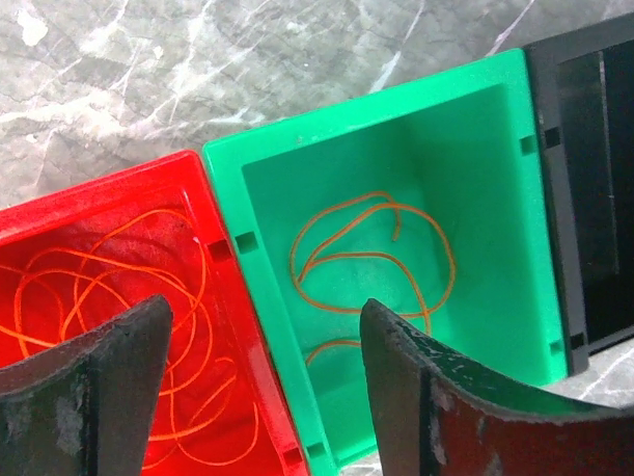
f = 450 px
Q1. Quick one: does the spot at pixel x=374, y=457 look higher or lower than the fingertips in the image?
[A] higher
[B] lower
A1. [B] lower

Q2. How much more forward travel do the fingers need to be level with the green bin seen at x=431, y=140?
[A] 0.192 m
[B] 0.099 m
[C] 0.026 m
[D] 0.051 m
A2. [B] 0.099 m

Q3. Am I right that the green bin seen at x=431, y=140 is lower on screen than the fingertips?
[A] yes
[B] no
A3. [B] no

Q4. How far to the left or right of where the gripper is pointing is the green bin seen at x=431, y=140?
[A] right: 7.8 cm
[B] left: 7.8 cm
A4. [A] right: 7.8 cm

